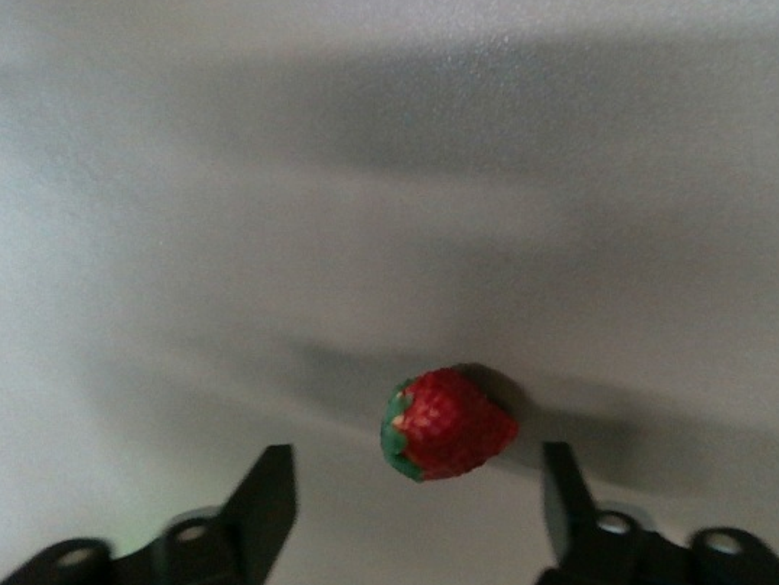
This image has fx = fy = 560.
Can you tell whether the strawberry is broader than 7 centimeters? Write 1 for yes and 0 for no. 0
